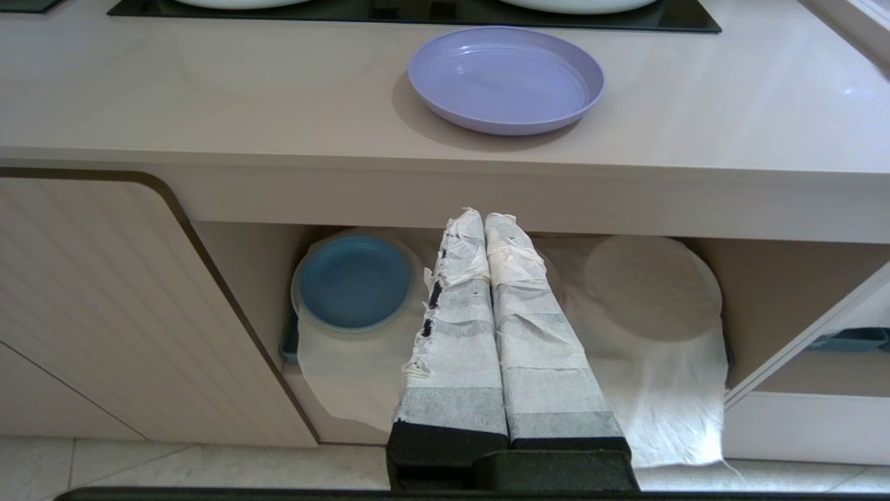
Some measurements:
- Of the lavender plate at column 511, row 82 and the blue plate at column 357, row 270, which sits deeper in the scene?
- The blue plate
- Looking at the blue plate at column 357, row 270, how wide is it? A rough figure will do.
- 20 centimetres
